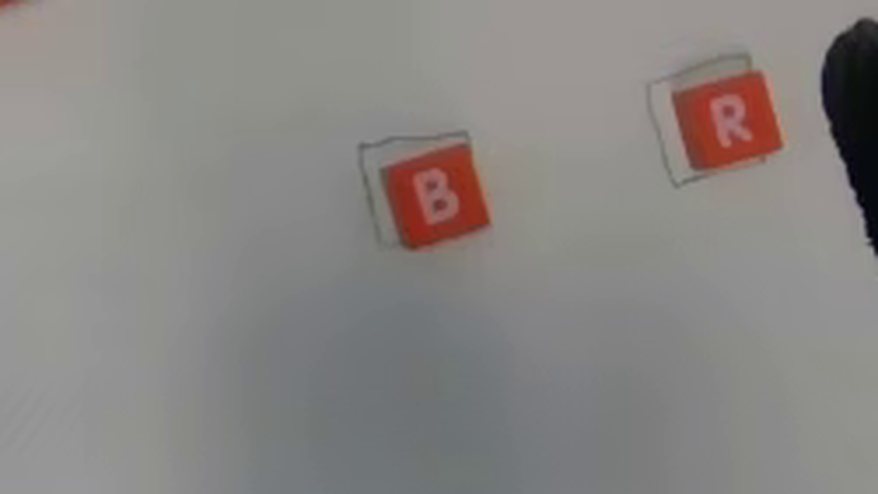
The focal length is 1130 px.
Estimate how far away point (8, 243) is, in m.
0.384
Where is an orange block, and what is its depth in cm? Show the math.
Position in the image: (439, 201)
Edge pixels: (423, 154), (449, 241)
Span in the image = √((449 − 423)² + (241 − 154)²) = 91 px
Real span ≈ 3.1 cm
Depth = focal length × real span ÷ span in the image = 1130 × 3.1 ÷ 91 = 38.5 cm
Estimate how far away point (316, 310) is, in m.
0.395
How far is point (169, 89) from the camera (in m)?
0.394
